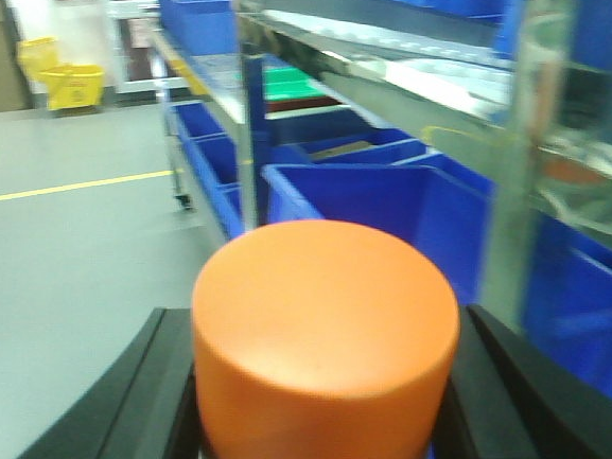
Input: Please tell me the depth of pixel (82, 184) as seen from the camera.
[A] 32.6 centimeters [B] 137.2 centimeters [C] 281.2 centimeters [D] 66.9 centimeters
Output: C
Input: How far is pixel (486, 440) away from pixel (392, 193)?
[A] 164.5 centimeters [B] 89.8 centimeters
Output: B
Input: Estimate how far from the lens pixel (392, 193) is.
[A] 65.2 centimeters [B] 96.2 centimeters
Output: B
